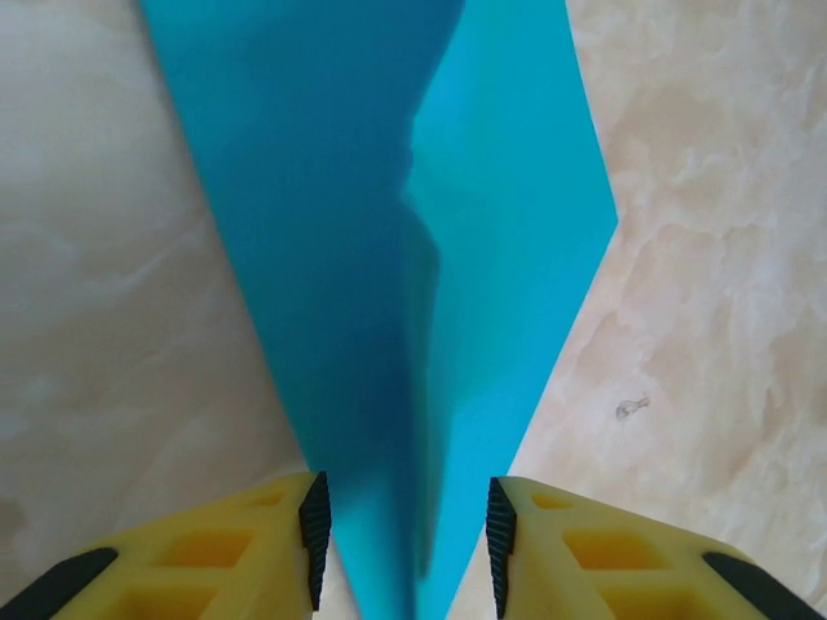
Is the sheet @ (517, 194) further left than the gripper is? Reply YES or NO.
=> NO
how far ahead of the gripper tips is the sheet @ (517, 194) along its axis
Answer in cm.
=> About 5 centimeters along the axis.
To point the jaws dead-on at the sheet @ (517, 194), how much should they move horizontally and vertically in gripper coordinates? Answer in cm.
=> Shift 3 centimeters right and 4 centimeters up.
